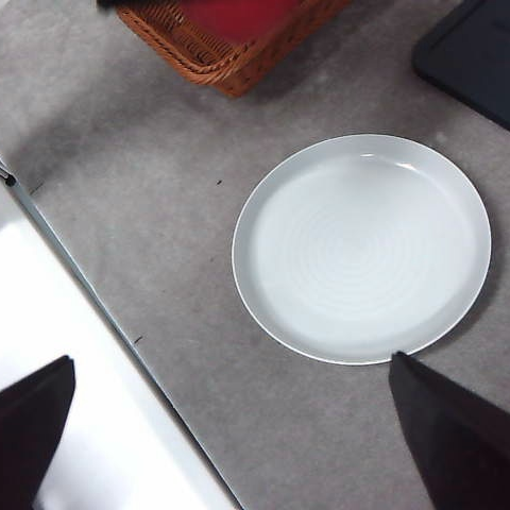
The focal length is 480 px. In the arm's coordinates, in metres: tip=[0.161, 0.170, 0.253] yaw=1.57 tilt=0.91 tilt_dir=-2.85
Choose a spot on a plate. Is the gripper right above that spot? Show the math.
Plate: pixel (362, 248)
Where the gripper would land: (356, 456)
Offset right in the image ≈ 0.024 m
Offset up in the image ≈ 0.146 m
Image right, in the arm's axes = (cos(yaw), sin(yaw)) = (cos(1.57), sin(1.57)) = (0.001, 1.000)
Image up, in the arm's axes = (-sin(yaw), cos(yaw)) = (-1.000, 0.001)
Move = offset right * image right + offset up * image up = 0.024 * (0.001, 1.000) + 0.146 * (-1.000, 0.001) = (-0.146, 0.024) m
New position = tip + move = (0.161, 0.170) + (-0.146, 0.024) = (0.015, 0.194) m
Distance to move = sqrt((-0.146)^2 + 0.024^2) = 0.148 m
Lined up (within 0.02 m)? 0.148 >= 0.02, so no
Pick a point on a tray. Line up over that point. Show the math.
Tray: pixel (506, 58)
Where the gripper would land: (356, 456)
Offset right in the image ≈ 0.155 m
Offset up in the image ≈ 0.290 m
Image right, in the arm's axes = (cos(yaw), sin(yaw)) = (cos(1.57), sin(1.57)) = (0.001, 1.000)
Image up, in the arm's axes = (-sin(yaw), cos(yaw)) = (-1.000, 0.001)
Move = offset right * image right + offset up * image up = 0.155 * (0.001, 1.000) + 0.290 * (-1.000, 0.001) = (-0.290, 0.155) m
New position = tip + move = (0.161, 0.170) + (-0.290, 0.155) = (-0.129, 0.325) m
Distance to move = sqrt((-0.290)^2 + 0.155^2) = 0.329 m
Lined up to begin with (within 0.02 m)? 0.329 >= 0.02, so no
